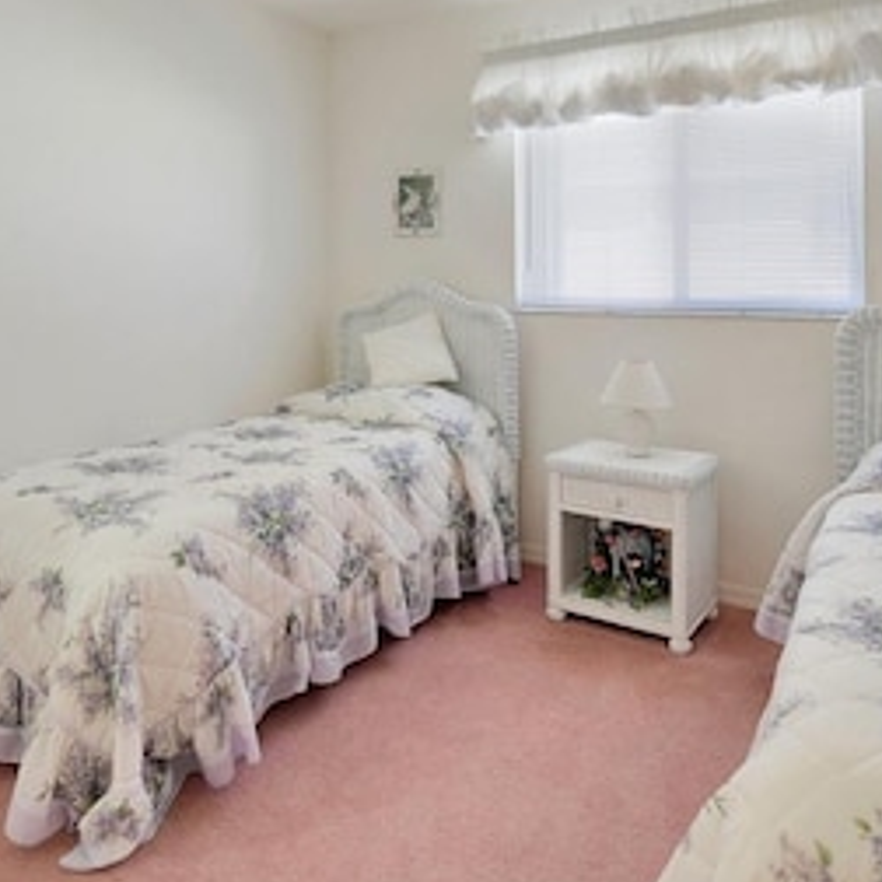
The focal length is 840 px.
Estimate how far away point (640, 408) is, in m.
3.027
